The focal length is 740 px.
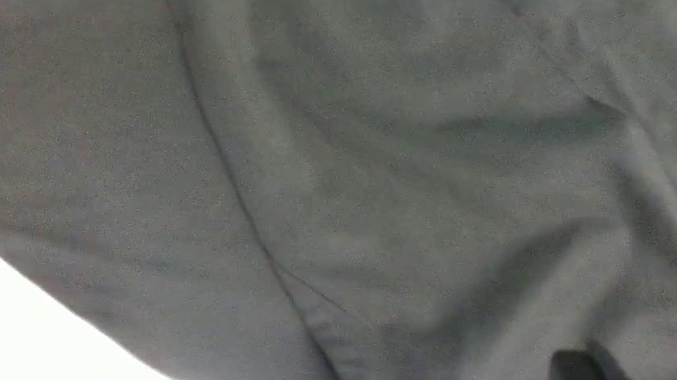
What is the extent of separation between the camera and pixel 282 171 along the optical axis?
36.2cm

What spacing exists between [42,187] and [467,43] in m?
0.218

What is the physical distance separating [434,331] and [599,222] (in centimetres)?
9.5

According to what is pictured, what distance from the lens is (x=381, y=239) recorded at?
0.353 meters

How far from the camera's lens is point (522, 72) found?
0.355 metres

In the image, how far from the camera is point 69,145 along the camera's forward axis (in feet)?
1.233

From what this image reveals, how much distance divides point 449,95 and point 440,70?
1.3 centimetres

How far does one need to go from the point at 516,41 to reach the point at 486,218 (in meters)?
0.088

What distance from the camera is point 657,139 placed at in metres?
0.348

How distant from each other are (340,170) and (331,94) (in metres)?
0.037

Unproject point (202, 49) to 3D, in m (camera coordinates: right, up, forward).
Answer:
(-0.066, 0.069, 0.373)

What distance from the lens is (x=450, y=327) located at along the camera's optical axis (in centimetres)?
34.3

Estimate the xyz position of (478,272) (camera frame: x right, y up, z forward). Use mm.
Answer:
(66, -39, 346)

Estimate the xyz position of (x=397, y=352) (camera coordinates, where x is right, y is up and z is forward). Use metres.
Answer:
(0.027, -0.077, 0.344)

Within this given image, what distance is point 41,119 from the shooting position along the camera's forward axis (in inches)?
14.92

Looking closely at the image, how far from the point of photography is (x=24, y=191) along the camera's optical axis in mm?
376

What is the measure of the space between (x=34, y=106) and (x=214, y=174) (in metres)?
0.095

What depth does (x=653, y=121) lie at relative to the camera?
1.144ft
